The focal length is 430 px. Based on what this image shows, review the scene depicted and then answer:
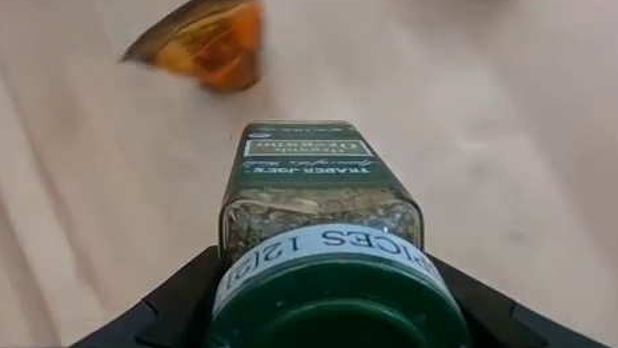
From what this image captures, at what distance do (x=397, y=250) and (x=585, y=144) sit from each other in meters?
0.288

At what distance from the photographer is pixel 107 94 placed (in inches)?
13.22

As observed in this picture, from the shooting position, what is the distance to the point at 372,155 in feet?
0.384

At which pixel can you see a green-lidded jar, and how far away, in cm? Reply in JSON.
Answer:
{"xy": [330, 248], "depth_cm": 6.7}

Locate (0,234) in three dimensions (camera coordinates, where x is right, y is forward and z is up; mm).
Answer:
(-252, 332, -49)

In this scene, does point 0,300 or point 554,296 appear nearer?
point 554,296

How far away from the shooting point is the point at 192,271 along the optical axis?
86 mm

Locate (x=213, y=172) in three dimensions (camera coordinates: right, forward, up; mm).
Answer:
(-72, 321, 1)

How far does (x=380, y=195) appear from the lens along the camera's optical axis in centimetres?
9.2

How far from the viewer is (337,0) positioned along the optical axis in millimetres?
326

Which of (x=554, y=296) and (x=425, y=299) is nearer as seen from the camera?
(x=425, y=299)

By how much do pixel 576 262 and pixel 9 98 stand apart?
444mm

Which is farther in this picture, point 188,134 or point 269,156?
point 188,134

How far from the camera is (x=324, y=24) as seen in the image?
0.326 meters

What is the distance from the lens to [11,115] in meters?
0.342

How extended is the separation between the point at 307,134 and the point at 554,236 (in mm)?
235

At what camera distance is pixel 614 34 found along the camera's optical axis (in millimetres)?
306

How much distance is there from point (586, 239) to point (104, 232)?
0.342 m
